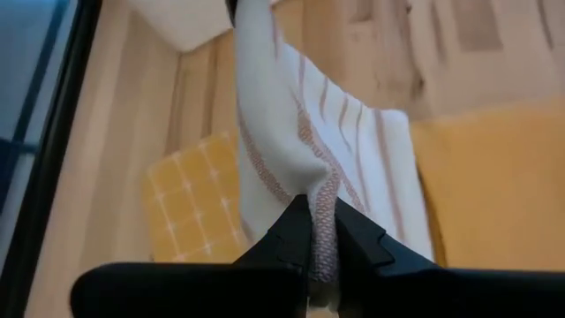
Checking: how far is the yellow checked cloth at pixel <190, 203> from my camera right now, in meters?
roughly 0.294 m
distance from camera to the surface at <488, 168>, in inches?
roughly 11.0 in
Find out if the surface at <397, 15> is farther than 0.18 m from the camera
yes
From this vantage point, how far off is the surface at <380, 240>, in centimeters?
roughly 7.0 cm
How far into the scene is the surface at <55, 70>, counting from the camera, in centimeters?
roughly 38.8 cm
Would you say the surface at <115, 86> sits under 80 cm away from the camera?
yes
